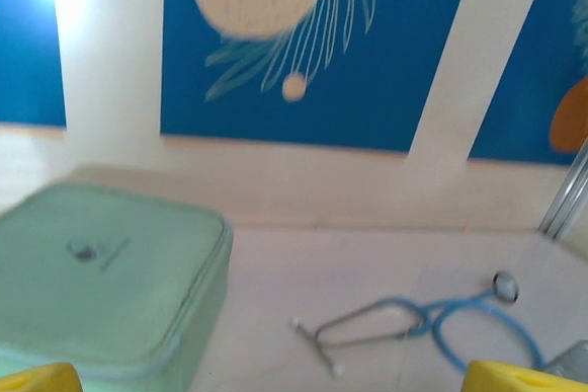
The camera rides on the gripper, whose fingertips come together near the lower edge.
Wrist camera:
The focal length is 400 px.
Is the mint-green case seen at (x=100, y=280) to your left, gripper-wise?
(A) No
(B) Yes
B
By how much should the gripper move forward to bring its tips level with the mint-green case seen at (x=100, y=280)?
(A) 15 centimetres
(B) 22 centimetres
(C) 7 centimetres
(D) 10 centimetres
B
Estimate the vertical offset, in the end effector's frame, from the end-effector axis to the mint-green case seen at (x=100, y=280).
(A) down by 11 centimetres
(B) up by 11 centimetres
A
